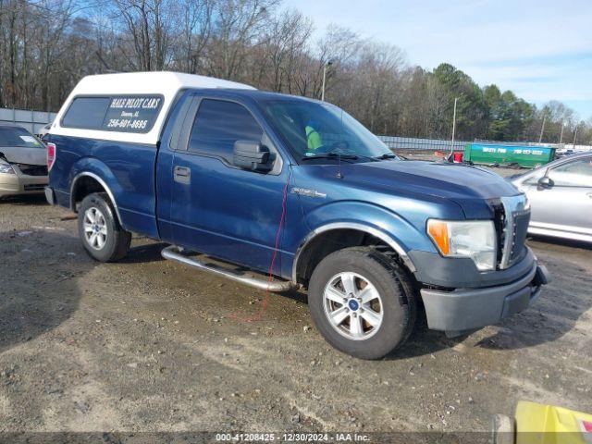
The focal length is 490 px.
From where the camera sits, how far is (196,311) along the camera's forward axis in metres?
4.59

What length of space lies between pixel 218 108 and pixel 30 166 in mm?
6579

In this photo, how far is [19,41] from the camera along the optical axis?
38875 millimetres

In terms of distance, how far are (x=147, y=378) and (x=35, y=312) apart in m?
1.68

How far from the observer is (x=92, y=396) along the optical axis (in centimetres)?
312

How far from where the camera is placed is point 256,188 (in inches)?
164

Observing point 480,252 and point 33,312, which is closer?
point 480,252

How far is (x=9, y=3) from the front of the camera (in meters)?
25.6

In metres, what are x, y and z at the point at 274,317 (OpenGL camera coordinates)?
(-0.20, -0.88, -4.54)

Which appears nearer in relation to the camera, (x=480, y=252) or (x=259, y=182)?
(x=480, y=252)

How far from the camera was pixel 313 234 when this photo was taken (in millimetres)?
3832

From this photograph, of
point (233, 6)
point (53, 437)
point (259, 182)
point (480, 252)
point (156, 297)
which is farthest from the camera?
point (233, 6)

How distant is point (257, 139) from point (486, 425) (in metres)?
2.78

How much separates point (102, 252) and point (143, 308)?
5.05 ft

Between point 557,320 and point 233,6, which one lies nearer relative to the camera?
point 557,320

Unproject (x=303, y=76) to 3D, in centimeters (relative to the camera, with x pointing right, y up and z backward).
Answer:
(84, 1565, -5294)

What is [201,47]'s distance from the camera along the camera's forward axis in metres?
39.7

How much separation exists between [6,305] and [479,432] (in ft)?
13.3

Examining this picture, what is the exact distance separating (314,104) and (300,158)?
116cm

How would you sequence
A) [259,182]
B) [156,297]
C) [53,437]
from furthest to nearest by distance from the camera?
[156,297]
[259,182]
[53,437]

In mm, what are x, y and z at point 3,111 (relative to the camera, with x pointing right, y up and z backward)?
(-13787, 5205, -23203)

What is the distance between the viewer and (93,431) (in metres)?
2.78

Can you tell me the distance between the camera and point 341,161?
4246 mm
